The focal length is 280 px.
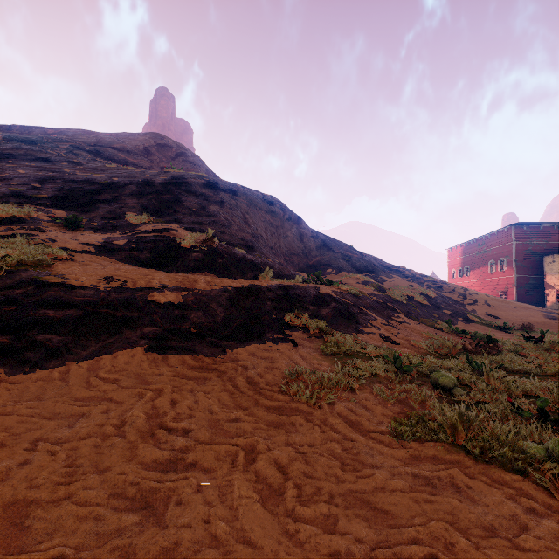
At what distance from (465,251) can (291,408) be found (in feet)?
163

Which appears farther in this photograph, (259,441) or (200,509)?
(259,441)

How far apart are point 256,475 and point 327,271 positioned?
1755 centimetres

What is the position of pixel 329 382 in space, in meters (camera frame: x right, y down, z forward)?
(0.67, 1.36, 3.71)

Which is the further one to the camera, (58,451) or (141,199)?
(141,199)

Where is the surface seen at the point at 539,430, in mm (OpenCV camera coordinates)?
(2602, 1509, 2799)

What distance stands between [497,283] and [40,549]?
4518cm

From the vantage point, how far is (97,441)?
2.20 m

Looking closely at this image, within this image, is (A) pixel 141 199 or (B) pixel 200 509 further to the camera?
(A) pixel 141 199

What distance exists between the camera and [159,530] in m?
1.50

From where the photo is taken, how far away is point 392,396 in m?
3.70

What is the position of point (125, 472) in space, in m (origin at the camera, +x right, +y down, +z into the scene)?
(-1.04, 1.30, 1.89)

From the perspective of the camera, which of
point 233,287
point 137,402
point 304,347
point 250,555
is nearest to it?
point 250,555

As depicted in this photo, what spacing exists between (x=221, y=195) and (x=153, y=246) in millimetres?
9932

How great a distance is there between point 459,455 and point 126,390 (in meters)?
3.30

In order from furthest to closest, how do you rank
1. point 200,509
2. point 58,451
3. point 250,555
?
point 58,451, point 200,509, point 250,555

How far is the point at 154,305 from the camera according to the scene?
491cm

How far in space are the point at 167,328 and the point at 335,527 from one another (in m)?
3.76

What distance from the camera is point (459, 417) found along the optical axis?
2.73m

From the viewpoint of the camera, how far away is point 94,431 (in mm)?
2328

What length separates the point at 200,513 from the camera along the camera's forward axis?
162cm

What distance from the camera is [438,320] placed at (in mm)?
12055

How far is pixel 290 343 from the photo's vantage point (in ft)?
18.1
